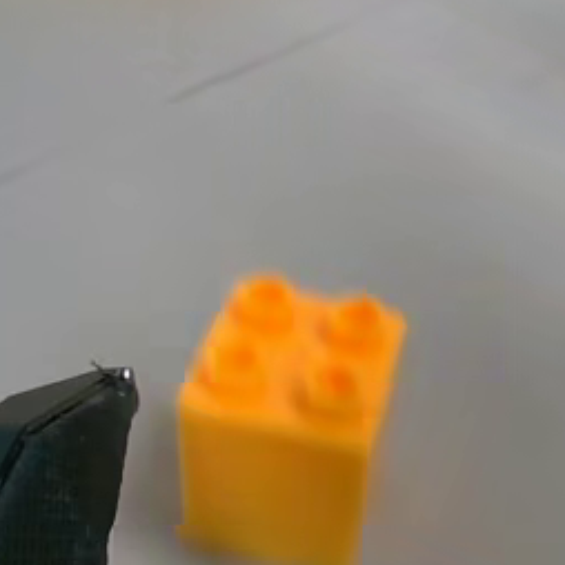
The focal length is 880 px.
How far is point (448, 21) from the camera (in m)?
0.323
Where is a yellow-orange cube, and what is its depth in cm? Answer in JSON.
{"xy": [290, 417], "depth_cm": 13.2}
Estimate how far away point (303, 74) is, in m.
0.280
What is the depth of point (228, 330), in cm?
14.3
